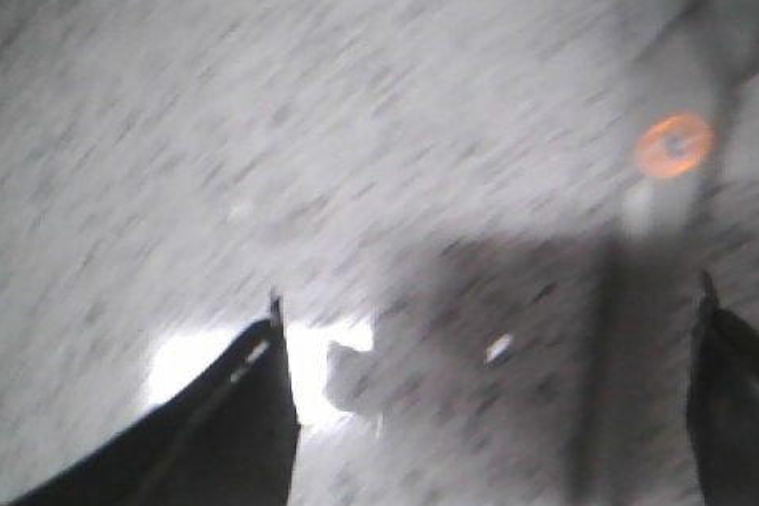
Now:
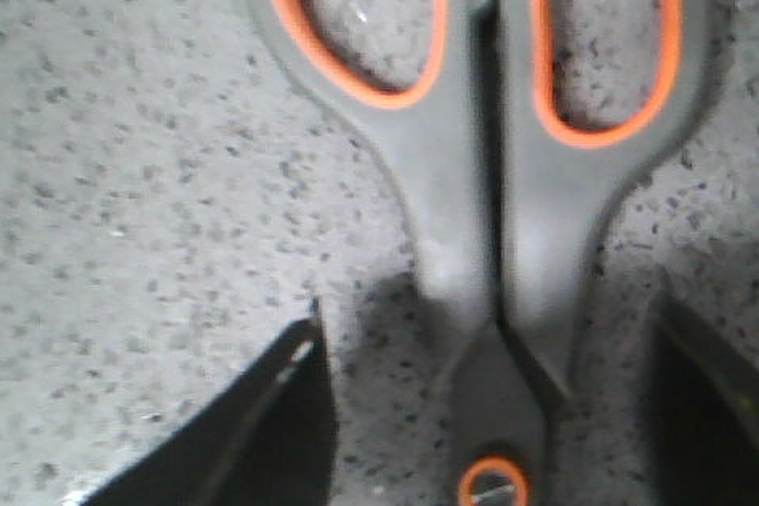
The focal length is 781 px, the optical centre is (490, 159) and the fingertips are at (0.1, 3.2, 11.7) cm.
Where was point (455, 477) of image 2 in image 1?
[638, 131]
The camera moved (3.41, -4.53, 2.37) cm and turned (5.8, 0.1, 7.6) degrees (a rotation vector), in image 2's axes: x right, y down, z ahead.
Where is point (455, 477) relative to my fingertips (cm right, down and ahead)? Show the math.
Same point in image 1: (638, 131)
Lens distortion: small
Without the rotation = (638, 131) rotated by (-5.8, -0.1, -7.6) degrees = (637, 191)
Parallax in y = 191 − 477 = -286 px
Pixels from centre = 191 − 159 = 32 px
Depth = (focal length × move down − pixels from centre × move ahead) ÷ parallax = (781 × (-4.53) − 32 × 2.37) ÷ (-286) = (-3537.93 − 75.84) ÷ (-286) = -3613.77 ÷ (-286) = 12.6 cm
Right of the camera = (x − centre x) × depth ÷ focal length = (455 − 490) × 12.6 ÷ 781 = -0.6 cm
Down from the camera = (y − centre y) × depth ÷ focal length = (477 − 159) × 12.6 ÷ 781 = 5.1 cm
From the fingertips = (right, down, depth) − fingertips = (-0.6, 5.1, 12.6) − (0.1, 3.2, 11.7) = (-0.7, 1.9, 0.9) cm
Between the fingers? no
